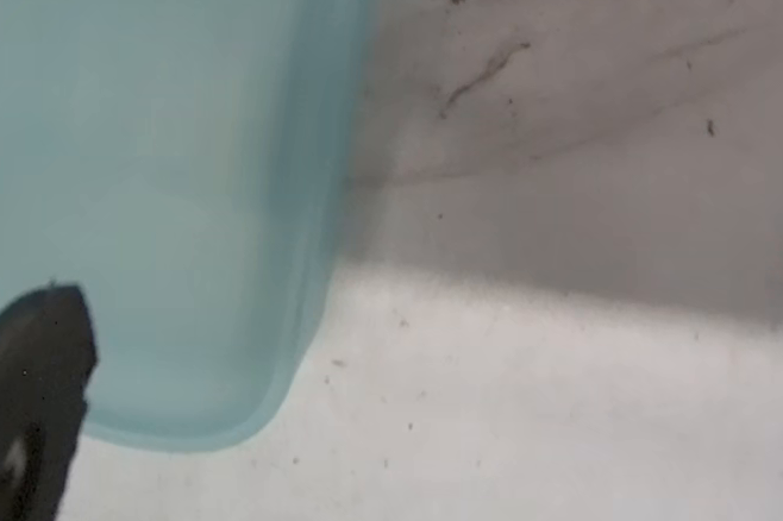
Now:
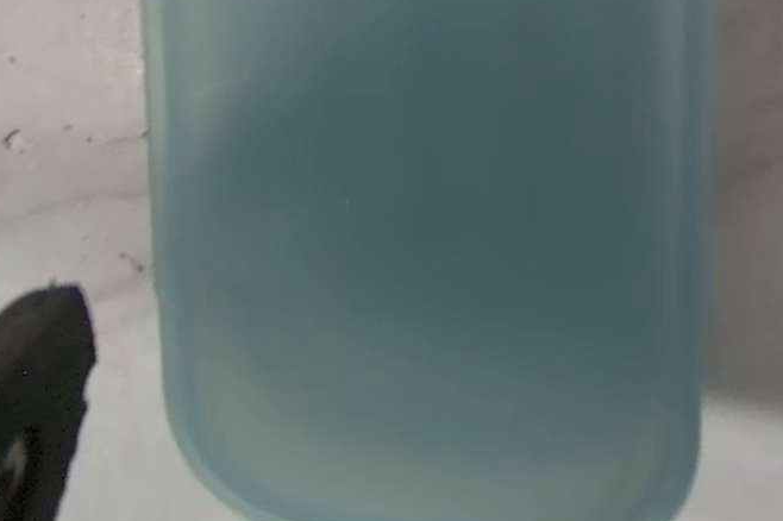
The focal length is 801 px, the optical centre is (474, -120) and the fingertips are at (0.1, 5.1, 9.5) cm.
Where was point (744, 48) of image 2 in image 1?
[631, 13]
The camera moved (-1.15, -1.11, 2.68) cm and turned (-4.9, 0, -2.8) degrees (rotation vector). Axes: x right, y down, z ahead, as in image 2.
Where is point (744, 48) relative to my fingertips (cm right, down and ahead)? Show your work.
In image 1: (631, 13)
Lens distortion: small
Corrected for the turn = (631, 13) rotated by (4.9, 0, 2.8) degrees = (624, -49)
Shift in x = 624 − 744 = -120 px
Pixels from centre = 624 − 474 = 150 px
Depth = (focal length × move right − pixels from centre × move ahead) / shift = (801 × (-1.15) − 150 × 2.68) / (-120) = (-921.15 − 402) / (-120) = -1323.15 / (-120) = 11.0 cm
Right of the camera = (x − centre x) × depth / focal length = (744 − 474) × 11.0 / 801 = 3.7 cm
Down from the camera = (y − centre y) × depth / focal length = (48 − (-120)) × 11.0 / 801 = 2.3 cm
From the fingertips = (right, down, depth) − fingertips = (3.7, 2.3, 11.0) − (0.1, 5.1, 9.5) = (3.6, -2.8, 1.5) cm
If I closed now, would that point be between the fingertips? no
